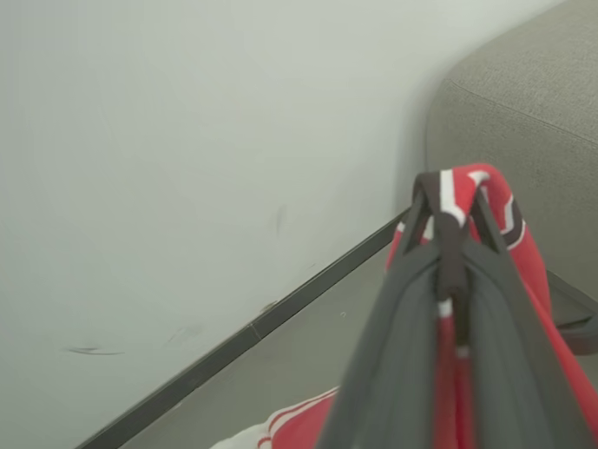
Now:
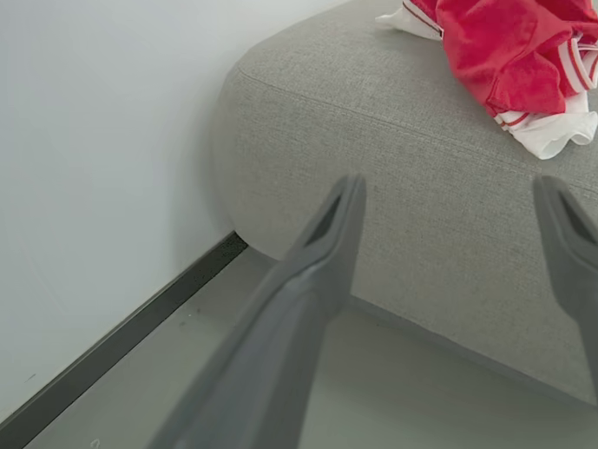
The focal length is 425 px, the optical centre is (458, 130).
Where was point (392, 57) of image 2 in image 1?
[559, 74]
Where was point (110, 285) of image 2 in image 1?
[361, 216]
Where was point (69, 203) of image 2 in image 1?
[347, 160]
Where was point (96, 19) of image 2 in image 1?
[370, 48]
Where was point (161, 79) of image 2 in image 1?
[401, 84]
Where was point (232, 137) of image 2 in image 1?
[443, 126]
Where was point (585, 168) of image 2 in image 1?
out of view
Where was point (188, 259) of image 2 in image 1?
[405, 207]
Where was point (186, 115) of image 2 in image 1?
[412, 108]
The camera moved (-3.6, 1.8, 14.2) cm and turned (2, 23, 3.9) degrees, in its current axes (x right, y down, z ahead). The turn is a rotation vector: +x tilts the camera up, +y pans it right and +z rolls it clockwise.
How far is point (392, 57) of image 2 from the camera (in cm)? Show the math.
Same point in image 1: (559, 74)
Lens distortion: small
Corrected for the turn = (559, 74) rotated by (-2, -23, -3.9) degrees = (382, 89)
Disparity in y = 89 - 57 = 32 px
Pixels from centre = 89 - 130 = -41 px
Depth = (focal length * move down - pixels from centre * move ahead) / disparity = (425 * 1.8 - (-41) * 14.2) / 32 = (765 - (-582.2)) / 32 = 1347.2 / 32 = 42.1 cm
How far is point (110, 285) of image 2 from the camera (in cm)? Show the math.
Same point in image 1: (361, 216)
Lens distortion: too large to triangulate
Depth: about 45.2 cm
